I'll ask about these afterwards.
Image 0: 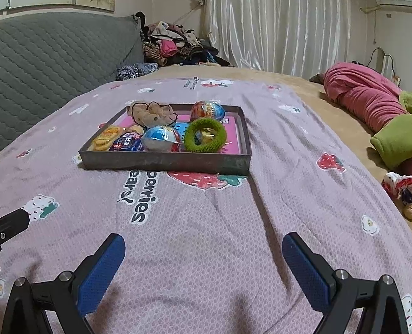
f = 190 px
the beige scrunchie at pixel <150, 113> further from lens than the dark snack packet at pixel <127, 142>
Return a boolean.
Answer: True
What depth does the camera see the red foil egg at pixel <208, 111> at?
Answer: 40.5 cm.
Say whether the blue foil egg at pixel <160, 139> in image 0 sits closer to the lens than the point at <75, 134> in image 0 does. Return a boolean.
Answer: True
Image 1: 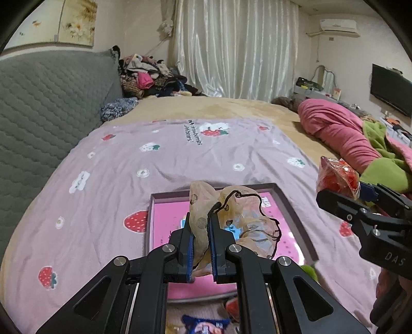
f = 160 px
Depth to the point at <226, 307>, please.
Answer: 17.1 cm.
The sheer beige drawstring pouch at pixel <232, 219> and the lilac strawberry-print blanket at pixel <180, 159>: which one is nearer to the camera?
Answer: The sheer beige drawstring pouch.
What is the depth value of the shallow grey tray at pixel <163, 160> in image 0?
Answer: 29.4 cm.
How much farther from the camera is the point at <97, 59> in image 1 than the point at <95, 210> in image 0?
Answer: 56.5 cm.
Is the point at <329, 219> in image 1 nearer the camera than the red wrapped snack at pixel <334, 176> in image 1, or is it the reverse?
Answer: The red wrapped snack at pixel <334, 176> in image 1.
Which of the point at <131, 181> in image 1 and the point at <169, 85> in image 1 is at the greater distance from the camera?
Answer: The point at <169, 85> in image 1.
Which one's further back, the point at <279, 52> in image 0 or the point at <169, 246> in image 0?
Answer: The point at <279, 52> in image 0.
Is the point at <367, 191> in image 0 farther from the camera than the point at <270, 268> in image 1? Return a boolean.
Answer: True
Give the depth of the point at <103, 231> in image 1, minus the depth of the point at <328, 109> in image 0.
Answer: -37.6 cm.
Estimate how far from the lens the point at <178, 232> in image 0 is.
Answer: 19.2 cm.
